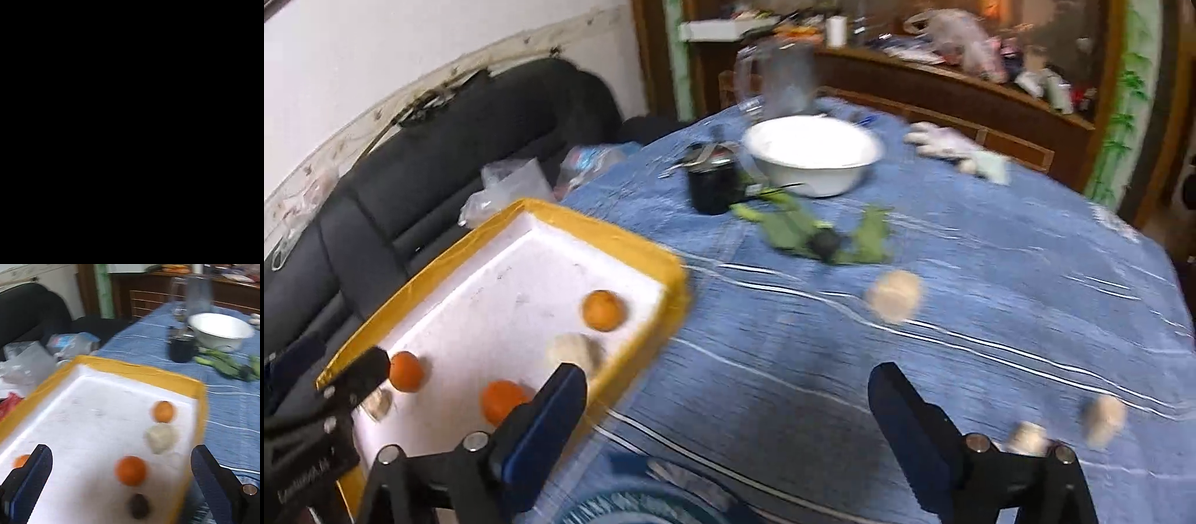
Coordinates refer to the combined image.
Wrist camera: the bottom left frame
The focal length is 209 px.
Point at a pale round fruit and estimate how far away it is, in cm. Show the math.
Position in the image: (161, 438)
Edges: (148, 444), (175, 430)
Size in the image = √((175 - 148)² + (444 - 430)²) = 30 px
Physical size ≈ 3.4 cm
Depth = focal length × physical size / size in the image = 209 × 3.4 / 30 = 23.7 cm
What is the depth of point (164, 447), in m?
0.215
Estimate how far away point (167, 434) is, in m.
0.218
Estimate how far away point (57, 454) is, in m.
0.230
